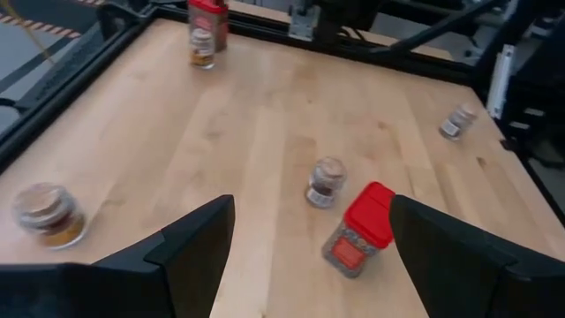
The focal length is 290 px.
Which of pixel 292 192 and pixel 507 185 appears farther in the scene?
pixel 507 185

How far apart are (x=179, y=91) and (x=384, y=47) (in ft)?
1.476

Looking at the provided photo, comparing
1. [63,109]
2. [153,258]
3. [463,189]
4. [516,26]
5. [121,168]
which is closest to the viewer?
[153,258]

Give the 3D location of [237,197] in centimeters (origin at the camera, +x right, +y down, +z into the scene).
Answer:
(-5.6, 4.2, 34.1)

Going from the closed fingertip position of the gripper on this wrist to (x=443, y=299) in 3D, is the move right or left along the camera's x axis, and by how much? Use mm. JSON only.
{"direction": "right", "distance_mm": 33}

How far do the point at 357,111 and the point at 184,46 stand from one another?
1.144 feet

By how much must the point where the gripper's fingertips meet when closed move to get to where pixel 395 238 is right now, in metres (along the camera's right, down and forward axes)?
(0.029, 0.008, -0.009)

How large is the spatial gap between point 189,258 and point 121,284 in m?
0.024

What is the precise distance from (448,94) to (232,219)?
0.657 metres

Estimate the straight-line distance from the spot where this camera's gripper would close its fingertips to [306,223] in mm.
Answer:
232

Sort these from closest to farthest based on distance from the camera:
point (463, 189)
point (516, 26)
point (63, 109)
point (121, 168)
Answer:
point (121, 168) < point (63, 109) < point (463, 189) < point (516, 26)

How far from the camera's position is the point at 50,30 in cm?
192.8

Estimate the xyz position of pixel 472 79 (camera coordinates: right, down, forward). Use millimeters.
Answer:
(432, -190, 652)

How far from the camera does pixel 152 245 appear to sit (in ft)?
0.218

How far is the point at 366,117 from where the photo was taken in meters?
0.501

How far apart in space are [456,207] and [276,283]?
28.0 centimetres

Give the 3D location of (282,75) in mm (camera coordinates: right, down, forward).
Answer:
(-4, -162, 538)

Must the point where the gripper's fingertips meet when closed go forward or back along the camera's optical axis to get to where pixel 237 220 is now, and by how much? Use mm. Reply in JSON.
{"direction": "forward", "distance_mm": 211}

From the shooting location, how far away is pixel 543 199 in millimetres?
444

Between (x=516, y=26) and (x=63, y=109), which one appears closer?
(x=63, y=109)

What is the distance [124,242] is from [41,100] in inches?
9.23

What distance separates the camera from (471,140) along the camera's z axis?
51.5cm

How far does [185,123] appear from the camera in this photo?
407 millimetres

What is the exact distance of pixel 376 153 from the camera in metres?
0.443

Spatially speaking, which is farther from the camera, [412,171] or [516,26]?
[516,26]

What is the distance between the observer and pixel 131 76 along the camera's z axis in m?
0.453

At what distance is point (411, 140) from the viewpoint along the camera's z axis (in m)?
0.483
